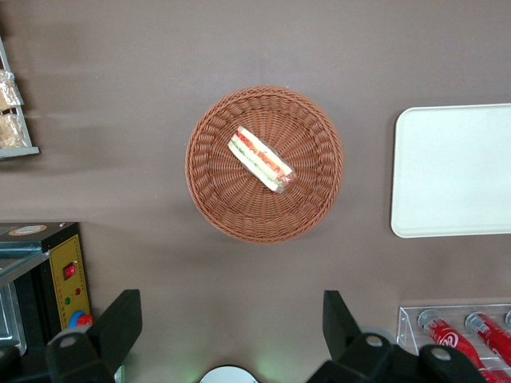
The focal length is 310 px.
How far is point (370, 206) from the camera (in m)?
0.644
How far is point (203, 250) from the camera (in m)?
0.666
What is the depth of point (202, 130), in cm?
56.1
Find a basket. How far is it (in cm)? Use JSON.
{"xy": [233, 199], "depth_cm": 63.0}
